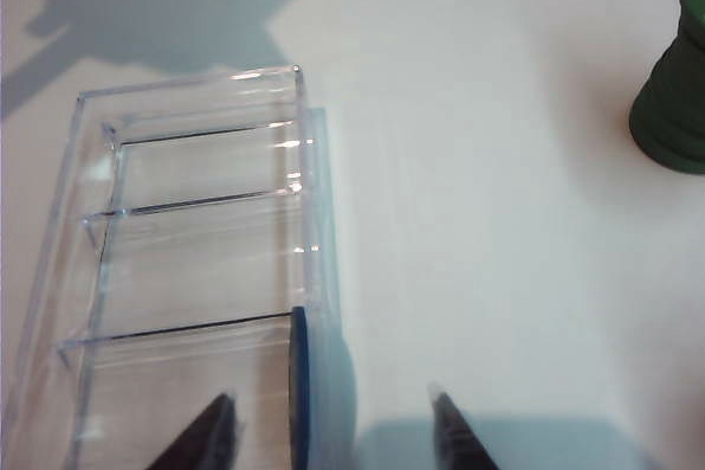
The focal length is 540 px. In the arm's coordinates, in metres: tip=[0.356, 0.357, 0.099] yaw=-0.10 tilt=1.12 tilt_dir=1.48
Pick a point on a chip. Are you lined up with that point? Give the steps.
Chip: pixel (302, 400)
Spot straight below the gripper: (355, 437)
Error right in the image ≈ -0.012 m
Error up in the image ≈ 0.006 m
Image right, in the arm's axes = (cos(yaw), sin(yaw)) = (cos(-0.10), sin(-0.10)) = (0.995, -0.100)
Image up, in the arm's axes = (-sin(yaw), cos(yaw)) = (0.100, 0.995)
Move = error right × image right + error up × image up = -0.012 × (0.995, -0.100) + 0.006 × (0.100, 0.995) = (-0.011, 0.007) m
Goal = tip + move = (0.356, 0.357) + (-0.011, 0.007) = (0.345, 0.364) m
Distance to move = √((-0.011)² + 0.007²) = 0.013 m
Lined up (within 0.02 m)? 0.013 < 0.02, so yes
